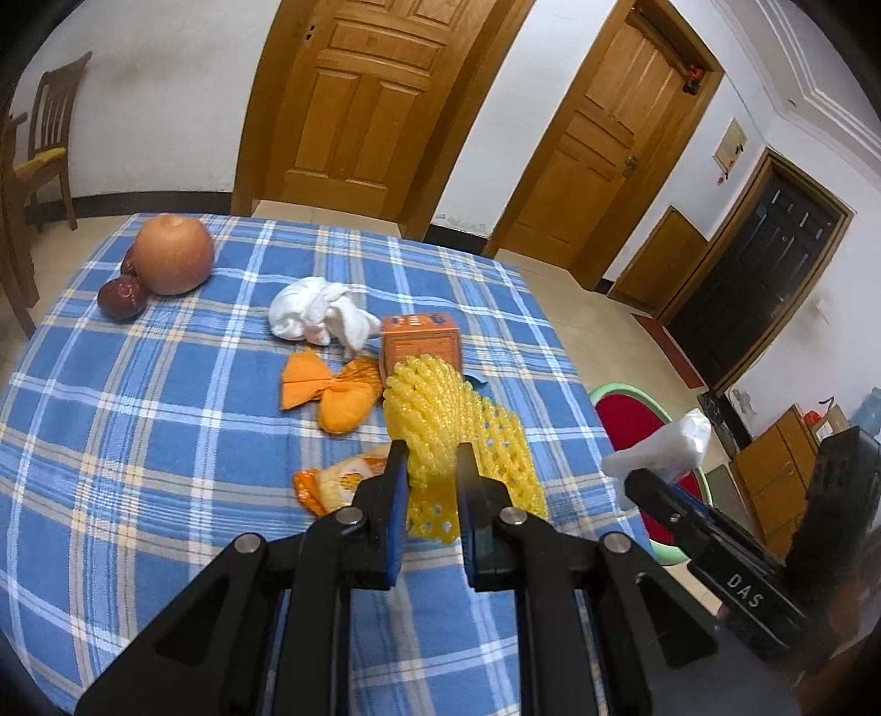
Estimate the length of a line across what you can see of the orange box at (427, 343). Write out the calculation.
Physical size ≈ 5.0 cm
Edge pixels: (382, 346), (461, 342)
Apparent size = √((461 - 382)² + (346 - 342)²) = 79 px
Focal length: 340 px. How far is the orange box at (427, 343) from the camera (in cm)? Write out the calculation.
Depth = focal length × physical size / apparent size = 340 × 5.0 / 79 = 21.5 cm
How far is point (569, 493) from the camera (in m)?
0.24
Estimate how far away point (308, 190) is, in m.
1.50
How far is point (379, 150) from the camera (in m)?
1.43
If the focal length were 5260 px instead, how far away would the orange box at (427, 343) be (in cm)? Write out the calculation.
Depth = focal length × physical size / apparent size = 5260 × 5.0 / 79 = 332.9 cm
